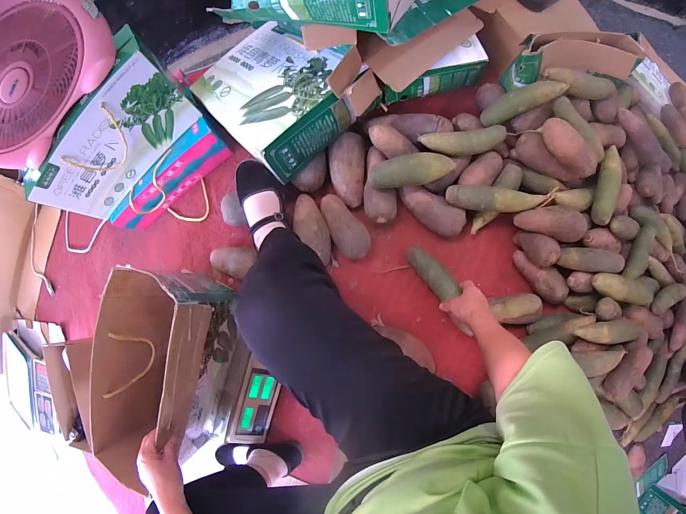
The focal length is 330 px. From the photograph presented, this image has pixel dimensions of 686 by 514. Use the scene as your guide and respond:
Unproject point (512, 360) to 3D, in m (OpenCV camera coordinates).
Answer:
(0.221, 0.136, 0.377)

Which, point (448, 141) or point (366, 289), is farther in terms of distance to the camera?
point (366, 289)

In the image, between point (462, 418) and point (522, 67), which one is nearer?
point (462, 418)

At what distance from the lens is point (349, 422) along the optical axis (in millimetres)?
339

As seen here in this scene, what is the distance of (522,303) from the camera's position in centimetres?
62.2

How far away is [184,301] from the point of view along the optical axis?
15.48 inches

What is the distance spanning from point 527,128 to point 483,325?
0.472 metres

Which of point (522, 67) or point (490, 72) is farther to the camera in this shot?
point (490, 72)

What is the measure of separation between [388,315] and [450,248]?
0.206m

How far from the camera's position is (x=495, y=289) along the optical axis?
27.55 inches

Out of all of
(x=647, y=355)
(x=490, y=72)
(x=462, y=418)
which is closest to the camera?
(x=462, y=418)

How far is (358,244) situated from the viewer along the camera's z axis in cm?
66.9

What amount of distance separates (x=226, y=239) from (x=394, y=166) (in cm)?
42.9

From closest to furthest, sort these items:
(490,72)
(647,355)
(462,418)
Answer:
(462,418), (647,355), (490,72)

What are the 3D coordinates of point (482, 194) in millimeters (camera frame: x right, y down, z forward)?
(279, -131, 617)

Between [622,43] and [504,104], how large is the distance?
0.476 meters

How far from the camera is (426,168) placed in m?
0.618

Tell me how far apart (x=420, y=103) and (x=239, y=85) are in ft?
1.419

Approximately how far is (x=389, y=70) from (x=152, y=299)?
2.000 feet

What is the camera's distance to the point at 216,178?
30.69 inches

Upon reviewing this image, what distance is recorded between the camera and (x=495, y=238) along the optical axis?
69.0cm

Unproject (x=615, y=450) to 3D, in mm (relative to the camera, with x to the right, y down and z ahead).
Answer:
(195, 141, 146)

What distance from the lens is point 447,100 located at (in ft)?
2.475
